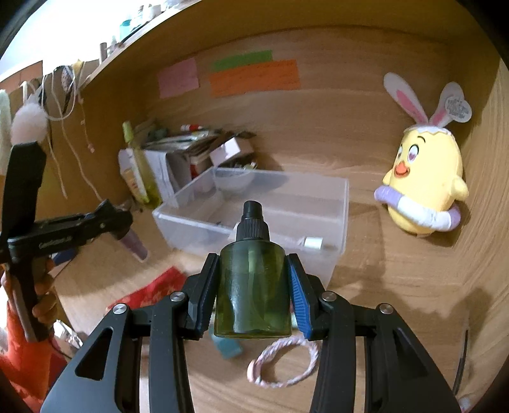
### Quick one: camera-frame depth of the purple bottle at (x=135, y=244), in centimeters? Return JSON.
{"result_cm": 19.6}

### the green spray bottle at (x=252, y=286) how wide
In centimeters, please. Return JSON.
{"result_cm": 3.7}

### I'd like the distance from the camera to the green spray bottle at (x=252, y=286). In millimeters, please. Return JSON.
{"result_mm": 90}

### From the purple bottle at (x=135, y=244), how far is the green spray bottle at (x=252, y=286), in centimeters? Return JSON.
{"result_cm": 17.0}

